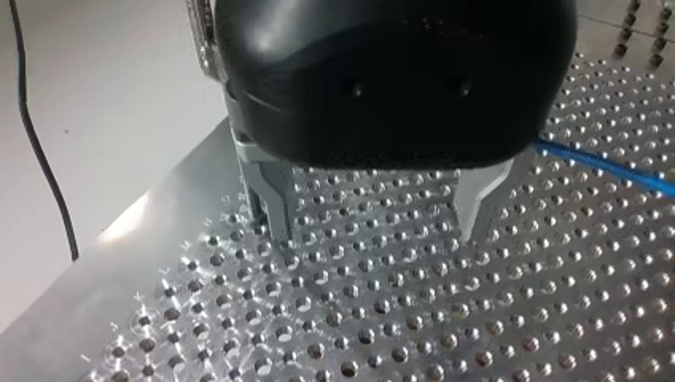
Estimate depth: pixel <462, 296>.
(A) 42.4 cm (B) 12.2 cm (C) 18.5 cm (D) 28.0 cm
D
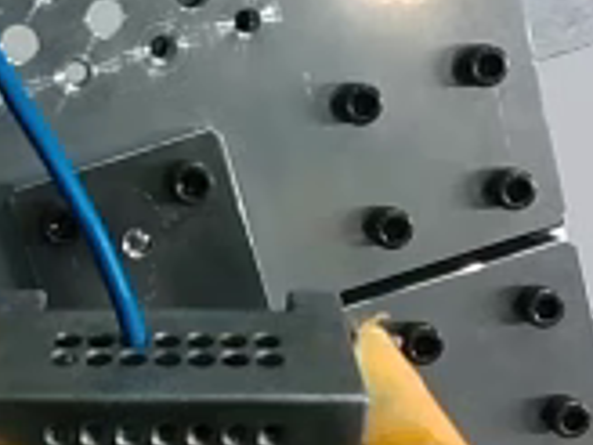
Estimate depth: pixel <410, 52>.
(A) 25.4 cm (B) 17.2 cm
A
